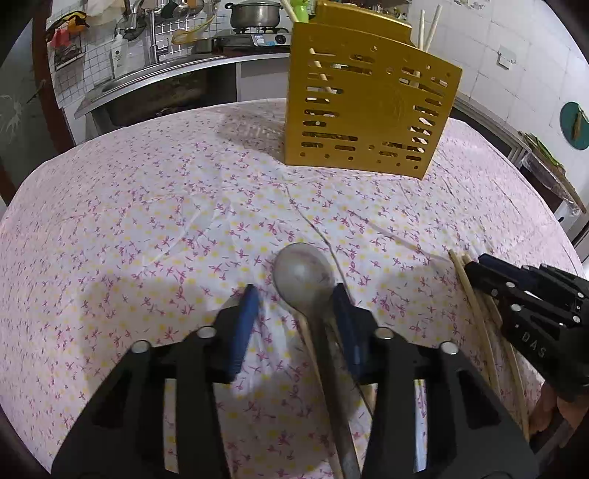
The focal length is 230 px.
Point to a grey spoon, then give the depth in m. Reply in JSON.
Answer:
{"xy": [302, 272], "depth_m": 0.122}

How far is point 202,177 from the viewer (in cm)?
18.0

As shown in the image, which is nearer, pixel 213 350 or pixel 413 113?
pixel 213 350

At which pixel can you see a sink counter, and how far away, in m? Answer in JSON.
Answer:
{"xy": [165, 70], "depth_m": 0.514}

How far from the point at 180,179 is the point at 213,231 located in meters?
0.070

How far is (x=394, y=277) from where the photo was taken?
136mm

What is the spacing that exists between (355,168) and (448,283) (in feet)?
0.438

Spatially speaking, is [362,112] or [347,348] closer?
[347,348]

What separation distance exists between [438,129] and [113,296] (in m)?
0.296

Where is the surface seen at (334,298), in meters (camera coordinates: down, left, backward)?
(0.031, -0.020, -0.108)

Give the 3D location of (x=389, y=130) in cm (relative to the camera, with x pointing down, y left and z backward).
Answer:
(-9.3, -8.5, -17.4)

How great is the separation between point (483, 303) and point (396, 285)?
0.273ft

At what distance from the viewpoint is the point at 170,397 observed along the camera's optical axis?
80 mm

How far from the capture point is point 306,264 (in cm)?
12.5

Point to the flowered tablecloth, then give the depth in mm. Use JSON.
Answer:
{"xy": [147, 220], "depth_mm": 147}

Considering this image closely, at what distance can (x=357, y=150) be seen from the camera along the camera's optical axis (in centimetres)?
19.2

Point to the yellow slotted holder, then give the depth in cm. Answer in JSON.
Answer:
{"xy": [368, 111], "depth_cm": 16.2}

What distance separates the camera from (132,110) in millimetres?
572

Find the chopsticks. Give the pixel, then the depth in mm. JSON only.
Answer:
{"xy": [474, 305], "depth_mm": 122}

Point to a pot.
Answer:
(253, 12)

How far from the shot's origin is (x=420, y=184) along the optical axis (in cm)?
20.5

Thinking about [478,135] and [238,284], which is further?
[478,135]

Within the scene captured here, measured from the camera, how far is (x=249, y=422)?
0.080 m
